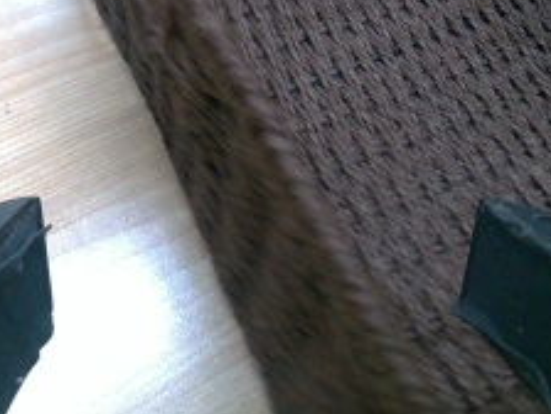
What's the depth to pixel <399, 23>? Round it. The depth at pixel <399, 23> is 29cm.
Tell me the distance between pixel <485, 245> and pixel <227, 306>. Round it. A straight line from pixel <485, 245> to pixel <227, 306> would be 13cm long.
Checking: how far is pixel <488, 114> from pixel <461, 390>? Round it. The estimated distance from pixel <461, 390> to pixel <488, 114> is 13cm.
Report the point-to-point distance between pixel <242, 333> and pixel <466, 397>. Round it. Pixel <242, 333> and pixel <466, 397> are 9cm apart.
